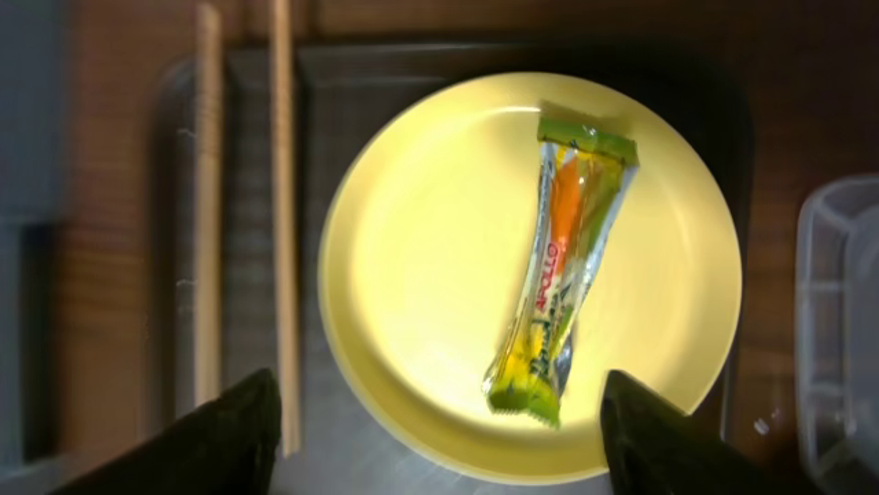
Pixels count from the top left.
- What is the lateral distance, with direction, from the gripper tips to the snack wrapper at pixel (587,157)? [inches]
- From here, 2.6 in to the right.
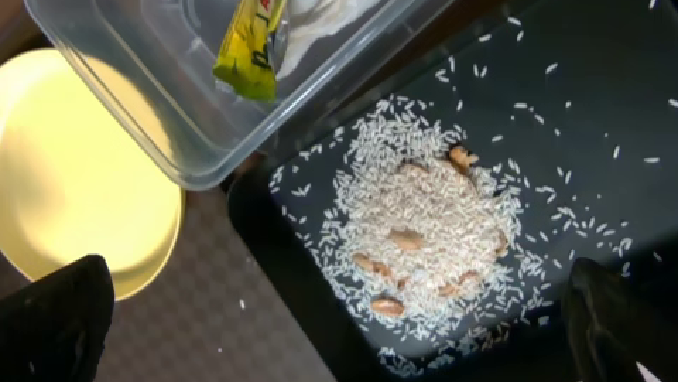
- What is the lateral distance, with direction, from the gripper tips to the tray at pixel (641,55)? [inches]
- From here, 6.2 in to the right.
